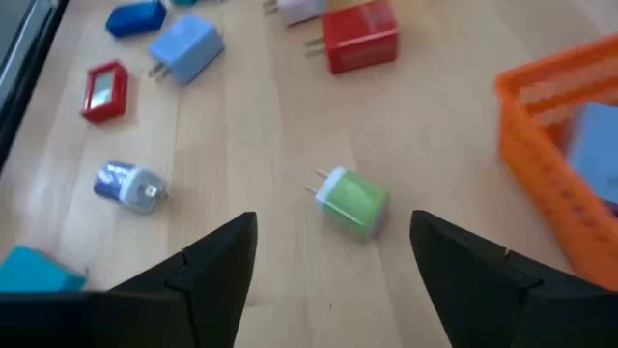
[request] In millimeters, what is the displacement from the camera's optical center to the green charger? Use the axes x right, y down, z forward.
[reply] (25, 15, 174)
